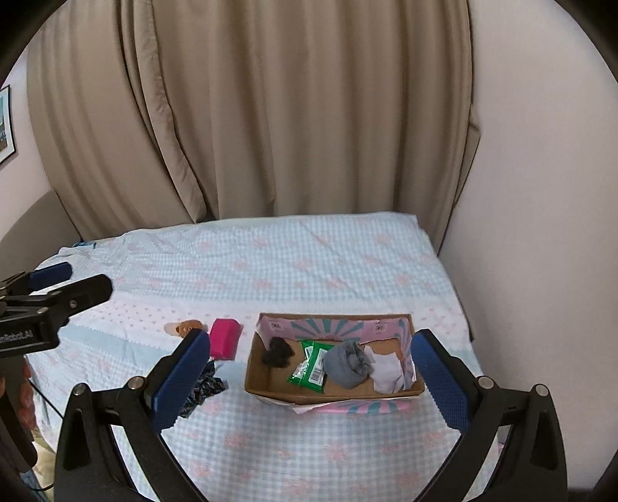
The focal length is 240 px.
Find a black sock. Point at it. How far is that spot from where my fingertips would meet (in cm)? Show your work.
Where the fingertips would meet: pixel (311, 325), depth ≈ 12.9 cm
Black sock: pixel (276, 352), depth ≈ 48.2 cm
Forward = object depth - fingertip depth = 48.2 - 12.9 = 35.3 cm
Right of the fingertips ≈ -7.2 cm
Down from the fingertips ≈ 16.2 cm
Total distance = sqrt(forward^2 + right^2 + down^2) = sqrt(35.3^2 + (-7.2)^2 + 16.2^2) = 39.5 cm
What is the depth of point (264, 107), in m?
0.69
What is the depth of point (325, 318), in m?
0.47
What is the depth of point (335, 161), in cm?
78.5
